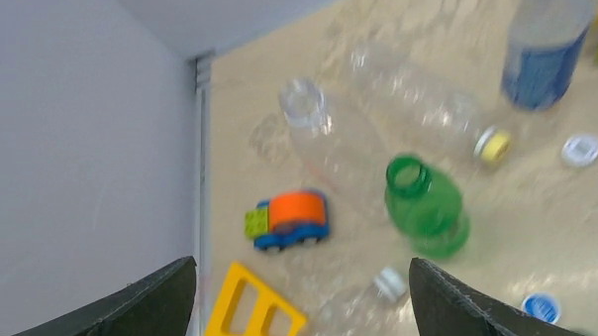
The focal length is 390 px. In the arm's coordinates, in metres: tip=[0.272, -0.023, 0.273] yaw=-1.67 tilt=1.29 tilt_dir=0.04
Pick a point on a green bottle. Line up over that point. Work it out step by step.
Green bottle: at (423, 199)
Spot straight below the gripper: (431, 323)
Gap right in the picture: about 0.027 m, after correcting for the viewing angle (in raw pixels, the point is left of the landing spot)
Gap up in the picture: about 0.072 m
Picture right, in the arm's axes = (cos(yaw), sin(yaw)) = (cos(-1.67), sin(-1.67)) = (-0.099, -0.995)
Picture up, in the arm's axes = (-sin(yaw), cos(yaw)) = (0.995, -0.099)
Move = gap right * picture right + gap up * picture up = 0.027 * (-0.099, -0.995) + 0.072 * (0.995, -0.099) = (0.069, -0.034) m
Goal = tip + move = (0.272, -0.023) + (0.069, -0.034) = (0.341, -0.057) m
Distance to move = sqrt(0.069^2 + (-0.034)^2) = 0.077 m
Lined up to begin with (within 0.02 m)? 0.077 >= 0.02, so no
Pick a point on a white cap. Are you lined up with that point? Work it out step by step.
White cap: at (390, 283)
Spot straight below the gripper: (431, 323)
Gap right in the picture: about -0.029 m
Gap up in the picture: about 0.035 m
Picture right, in the arm's axes = (cos(yaw), sin(yaw)) = (cos(-1.67), sin(-1.67)) = (-0.099, -0.995)
Picture up, in the arm's axes = (-sin(yaw), cos(yaw)) = (0.995, -0.099)
Move = gap right * picture right + gap up * picture up = -0.029 * (-0.099, -0.995) + 0.035 * (0.995, -0.099) = (0.038, 0.025) m
Goal = tip + move = (0.272, -0.023) + (0.038, 0.025) = (0.310, 0.002) m
Distance to move = sqrt(0.038^2 + 0.025^2) = 0.045 m
Lined up (within 0.02 m)? 0.045 >= 0.02, so no
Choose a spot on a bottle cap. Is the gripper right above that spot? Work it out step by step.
Bottle cap: at (542, 306)
Spot straight below the gripper: (431, 323)
Gap right in the picture: about 0.096 m
Gap up in the picture: about 0.008 m
Picture right, in the arm's axes = (cos(yaw), sin(yaw)) = (cos(-1.67), sin(-1.67)) = (-0.099, -0.995)
Picture up, in the arm's axes = (-sin(yaw), cos(yaw)) = (0.995, -0.099)
Move = gap right * picture right + gap up * picture up = 0.096 * (-0.099, -0.995) + 0.008 * (0.995, -0.099) = (-0.002, -0.096) m
Goal = tip + move = (0.272, -0.023) + (-0.002, -0.096) = (0.270, -0.119) m
Distance to move = sqrt((-0.002)^2 + (-0.096)^2) = 0.096 m
Lined up (within 0.02 m)? 0.096 >= 0.02, so no
